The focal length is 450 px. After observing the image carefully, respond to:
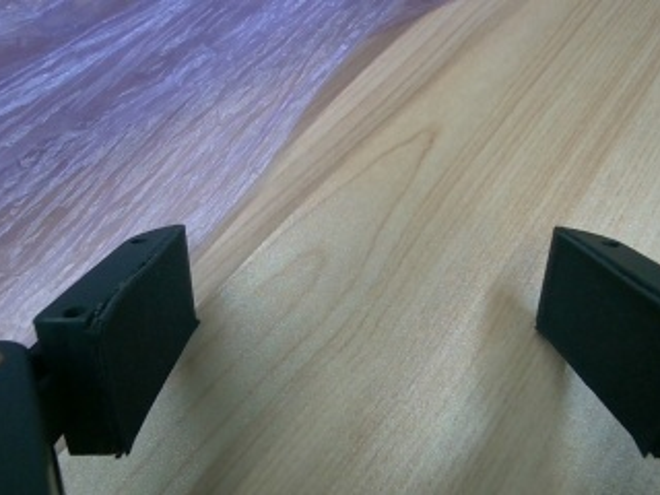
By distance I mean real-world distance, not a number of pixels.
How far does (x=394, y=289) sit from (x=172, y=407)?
2.16 inches

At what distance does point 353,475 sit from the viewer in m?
0.088

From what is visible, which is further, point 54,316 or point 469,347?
point 469,347

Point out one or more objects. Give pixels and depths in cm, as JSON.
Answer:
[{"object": "bag", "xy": [48, 124], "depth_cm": 12.7}]

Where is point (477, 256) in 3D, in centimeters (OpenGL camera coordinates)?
(3.6, -0.2, -10.9)

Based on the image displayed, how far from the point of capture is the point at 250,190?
11.7 centimetres

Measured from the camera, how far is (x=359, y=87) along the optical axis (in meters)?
0.134

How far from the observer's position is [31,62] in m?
0.138

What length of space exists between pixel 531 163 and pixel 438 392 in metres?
0.068

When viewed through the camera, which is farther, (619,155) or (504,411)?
(619,155)

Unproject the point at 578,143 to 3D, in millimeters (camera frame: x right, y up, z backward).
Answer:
(70, 29, -125)

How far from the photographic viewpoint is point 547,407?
9.3 cm

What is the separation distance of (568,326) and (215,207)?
0.084m

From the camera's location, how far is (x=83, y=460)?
8.4 cm

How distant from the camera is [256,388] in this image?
3.74 inches

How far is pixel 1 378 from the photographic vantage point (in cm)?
5.3

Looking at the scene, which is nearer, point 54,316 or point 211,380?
point 54,316

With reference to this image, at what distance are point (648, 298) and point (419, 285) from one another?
0.164 feet
